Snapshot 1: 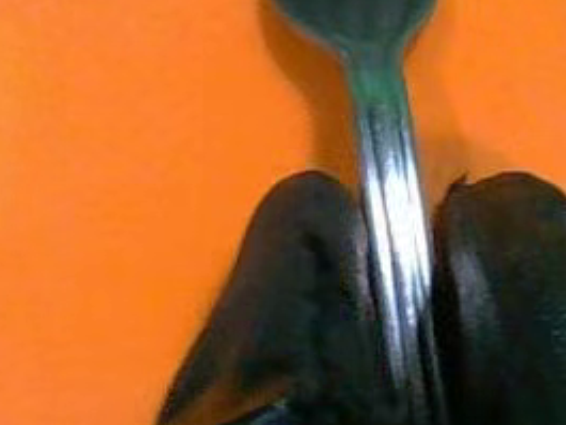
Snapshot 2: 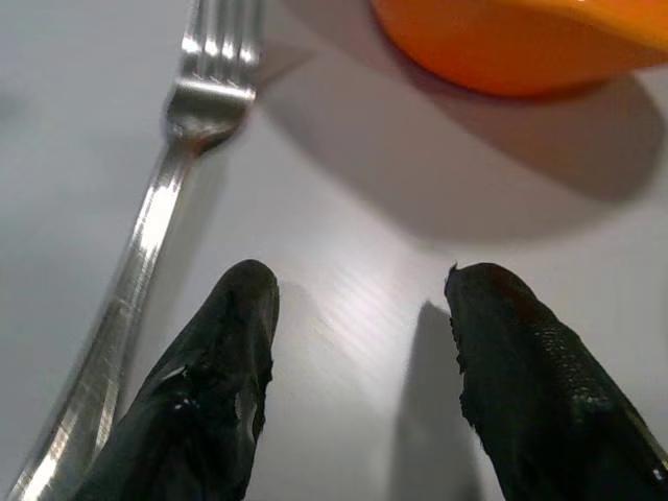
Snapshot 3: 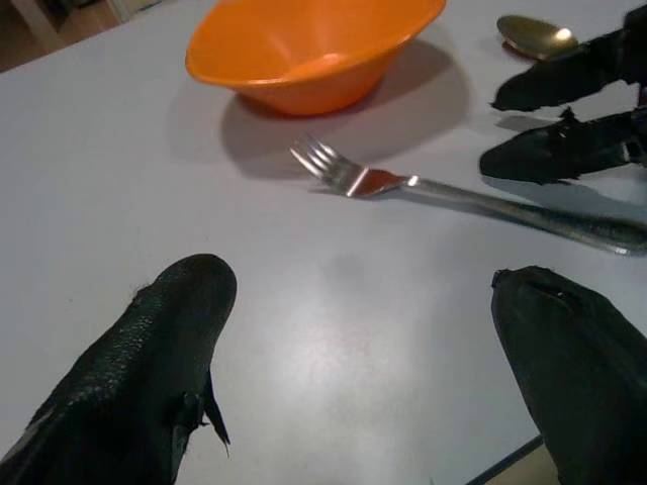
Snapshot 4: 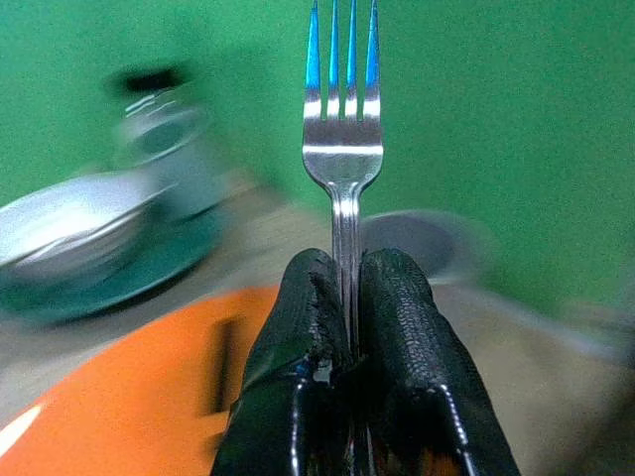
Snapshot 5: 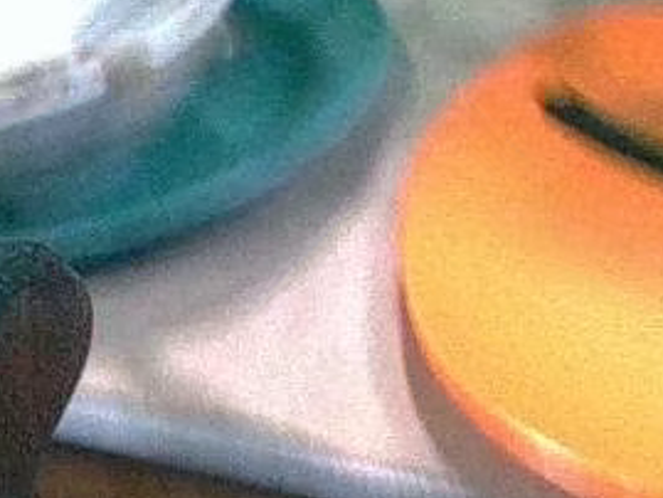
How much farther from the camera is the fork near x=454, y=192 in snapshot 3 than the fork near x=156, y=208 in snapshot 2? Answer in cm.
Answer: 11.8 centimetres
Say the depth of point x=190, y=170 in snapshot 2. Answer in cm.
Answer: 11.8 centimetres
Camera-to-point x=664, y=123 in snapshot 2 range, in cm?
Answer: 16.3 centimetres
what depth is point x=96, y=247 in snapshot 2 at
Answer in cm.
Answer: 10.5 centimetres
